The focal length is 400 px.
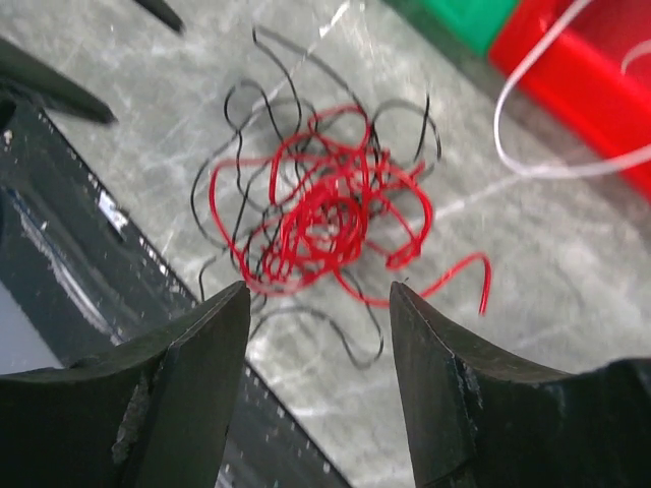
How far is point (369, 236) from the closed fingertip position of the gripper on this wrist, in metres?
0.08

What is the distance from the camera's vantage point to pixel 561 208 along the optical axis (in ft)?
0.62

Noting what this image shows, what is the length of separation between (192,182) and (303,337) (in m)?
0.12

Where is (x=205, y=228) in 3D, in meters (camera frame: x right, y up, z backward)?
(-0.080, 0.009, -0.250)

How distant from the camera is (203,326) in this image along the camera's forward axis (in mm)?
99

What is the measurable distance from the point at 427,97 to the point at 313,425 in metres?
0.20

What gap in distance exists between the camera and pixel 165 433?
76 mm

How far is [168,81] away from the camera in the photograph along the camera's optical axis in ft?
0.83

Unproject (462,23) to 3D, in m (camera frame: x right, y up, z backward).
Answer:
(0.055, 0.093, -0.168)

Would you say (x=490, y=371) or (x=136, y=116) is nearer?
(x=490, y=371)

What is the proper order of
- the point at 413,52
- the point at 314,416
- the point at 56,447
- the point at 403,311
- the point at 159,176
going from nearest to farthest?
the point at 56,447 < the point at 403,311 < the point at 413,52 < the point at 314,416 < the point at 159,176

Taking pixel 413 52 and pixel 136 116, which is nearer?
pixel 413 52

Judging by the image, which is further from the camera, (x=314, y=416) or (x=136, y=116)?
(x=136, y=116)

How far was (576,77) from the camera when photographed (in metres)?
0.15

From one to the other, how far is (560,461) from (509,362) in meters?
0.04

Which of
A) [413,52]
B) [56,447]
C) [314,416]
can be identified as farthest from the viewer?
[314,416]

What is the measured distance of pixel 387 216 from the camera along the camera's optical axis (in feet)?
0.71

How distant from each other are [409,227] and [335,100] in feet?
0.27

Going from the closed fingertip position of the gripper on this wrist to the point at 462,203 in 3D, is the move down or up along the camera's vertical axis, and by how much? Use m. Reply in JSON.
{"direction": "up", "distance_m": 0.038}

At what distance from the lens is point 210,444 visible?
10.2cm

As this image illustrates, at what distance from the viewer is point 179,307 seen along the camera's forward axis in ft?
0.85

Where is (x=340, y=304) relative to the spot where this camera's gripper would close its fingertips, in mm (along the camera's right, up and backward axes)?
(9, -17, -77)

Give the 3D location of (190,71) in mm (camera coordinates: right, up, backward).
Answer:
(-89, 107, -249)

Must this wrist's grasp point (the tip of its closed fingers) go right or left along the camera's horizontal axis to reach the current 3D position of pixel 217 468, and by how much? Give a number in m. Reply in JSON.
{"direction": "left", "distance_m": 0.027}

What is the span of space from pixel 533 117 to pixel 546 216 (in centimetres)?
4.8

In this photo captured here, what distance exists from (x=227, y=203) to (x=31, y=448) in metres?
0.20

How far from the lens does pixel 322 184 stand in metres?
0.20
